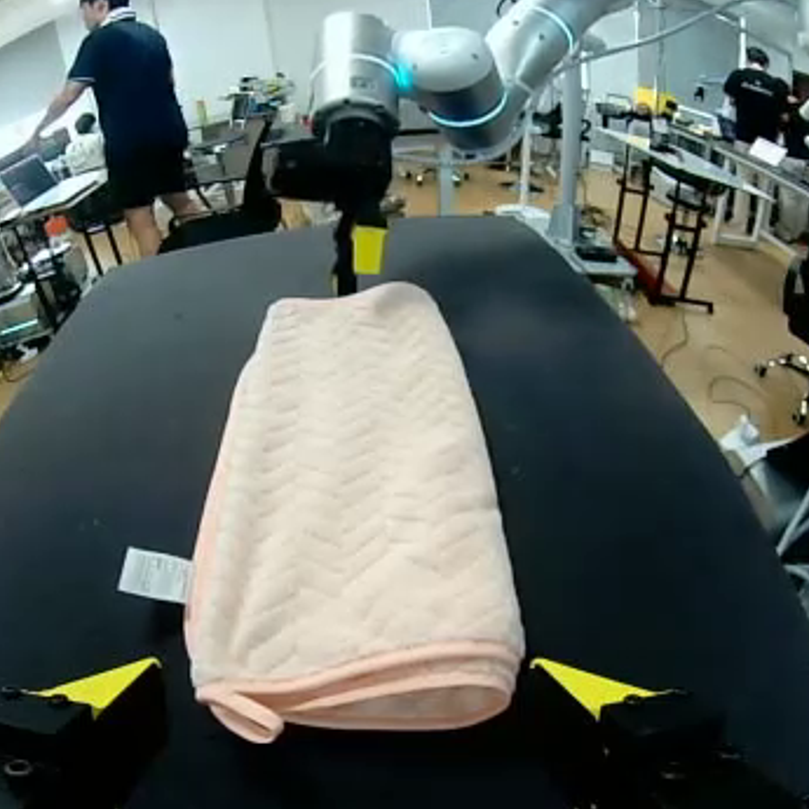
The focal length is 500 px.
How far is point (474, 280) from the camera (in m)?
0.511
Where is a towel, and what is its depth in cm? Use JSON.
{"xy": [352, 601], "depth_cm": 22.1}
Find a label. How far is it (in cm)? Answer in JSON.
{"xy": [148, 573], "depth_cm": 27.4}
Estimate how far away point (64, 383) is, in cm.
46.8
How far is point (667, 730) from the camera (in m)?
0.060
